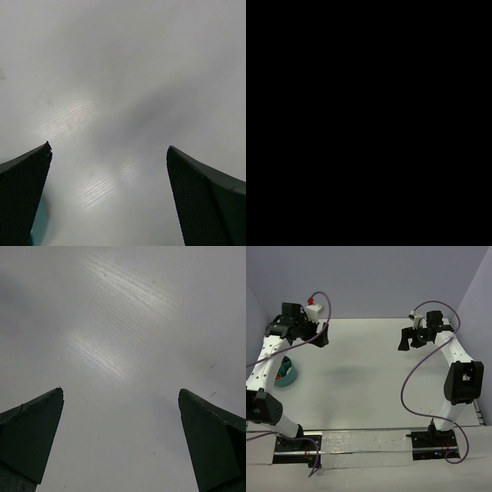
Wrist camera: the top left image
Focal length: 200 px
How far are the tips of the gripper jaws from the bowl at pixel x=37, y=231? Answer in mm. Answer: About 346 mm
